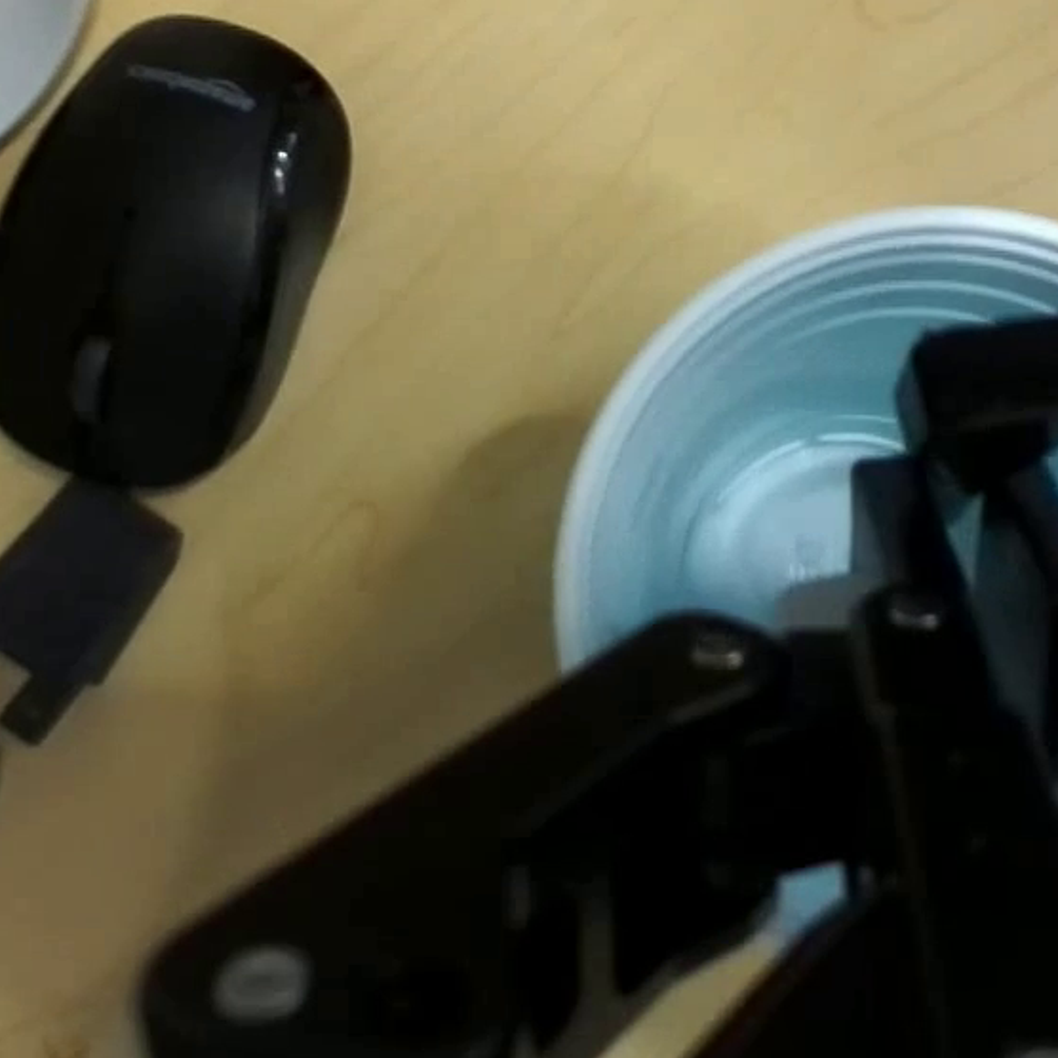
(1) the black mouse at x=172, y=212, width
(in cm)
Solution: I'd put it at 6.1cm.
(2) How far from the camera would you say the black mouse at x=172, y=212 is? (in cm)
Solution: 26.8cm.
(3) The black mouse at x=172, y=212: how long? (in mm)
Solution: 94mm.
